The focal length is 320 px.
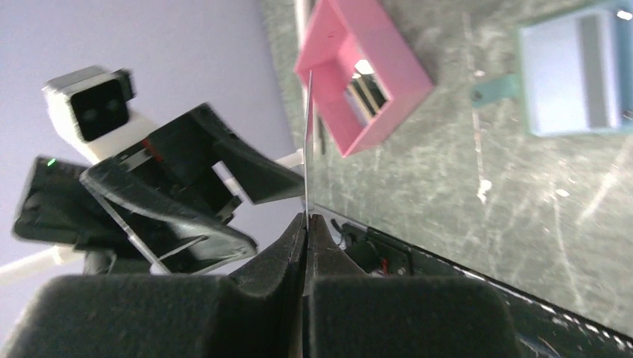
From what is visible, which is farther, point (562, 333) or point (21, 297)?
point (21, 297)

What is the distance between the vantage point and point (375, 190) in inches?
22.58

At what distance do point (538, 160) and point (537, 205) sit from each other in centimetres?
4.9

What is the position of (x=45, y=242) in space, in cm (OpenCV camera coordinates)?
(-24.0, 5.6, 27.8)

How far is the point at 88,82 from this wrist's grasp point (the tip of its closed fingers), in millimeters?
190

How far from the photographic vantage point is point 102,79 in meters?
0.226

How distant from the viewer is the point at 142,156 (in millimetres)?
251

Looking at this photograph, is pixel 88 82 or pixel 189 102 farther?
pixel 189 102

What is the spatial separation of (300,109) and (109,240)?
1.585 feet

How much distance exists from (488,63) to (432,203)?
20.7cm

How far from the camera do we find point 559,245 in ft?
1.065

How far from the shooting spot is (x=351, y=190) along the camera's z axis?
25.30 inches

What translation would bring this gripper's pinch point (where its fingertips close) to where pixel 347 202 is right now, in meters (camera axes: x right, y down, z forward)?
(0.058, 0.033, 0.526)

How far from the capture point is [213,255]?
0.738ft

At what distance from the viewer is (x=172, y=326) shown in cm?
3.0

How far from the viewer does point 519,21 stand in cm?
28.8

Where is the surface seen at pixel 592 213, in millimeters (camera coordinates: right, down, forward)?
(244, 33, 290)

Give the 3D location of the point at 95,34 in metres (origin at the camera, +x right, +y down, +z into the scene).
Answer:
(-0.422, -0.266, 0.596)

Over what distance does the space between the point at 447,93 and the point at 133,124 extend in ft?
1.071

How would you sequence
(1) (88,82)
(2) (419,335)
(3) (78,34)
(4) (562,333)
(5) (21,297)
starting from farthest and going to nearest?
(5) (21,297)
(3) (78,34)
(4) (562,333)
(1) (88,82)
(2) (419,335)

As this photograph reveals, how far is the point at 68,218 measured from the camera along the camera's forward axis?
27.1 centimetres

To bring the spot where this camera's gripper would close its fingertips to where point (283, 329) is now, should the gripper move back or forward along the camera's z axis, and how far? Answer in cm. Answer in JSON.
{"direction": "back", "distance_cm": 9.2}

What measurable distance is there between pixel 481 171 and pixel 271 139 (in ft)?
1.733

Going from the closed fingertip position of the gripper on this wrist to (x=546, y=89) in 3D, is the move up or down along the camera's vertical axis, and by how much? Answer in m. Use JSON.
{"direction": "up", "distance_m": 0.093}

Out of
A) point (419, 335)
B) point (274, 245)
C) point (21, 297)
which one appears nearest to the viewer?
point (419, 335)

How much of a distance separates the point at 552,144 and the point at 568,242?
0.100m
